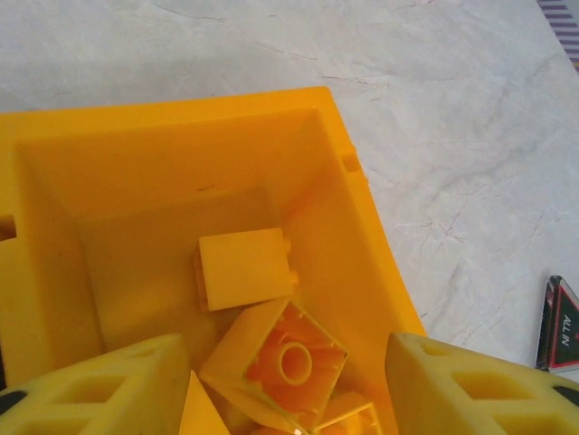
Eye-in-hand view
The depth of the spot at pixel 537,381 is 6.4cm.
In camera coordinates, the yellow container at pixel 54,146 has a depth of 11.3cm.
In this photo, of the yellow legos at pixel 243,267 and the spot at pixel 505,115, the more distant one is the spot at pixel 505,115.
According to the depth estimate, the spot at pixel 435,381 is 6.5cm from the camera.
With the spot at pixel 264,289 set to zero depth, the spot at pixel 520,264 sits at 9.3cm.
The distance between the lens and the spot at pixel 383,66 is 26.5cm.
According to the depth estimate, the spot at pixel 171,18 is 22.2cm from the camera.
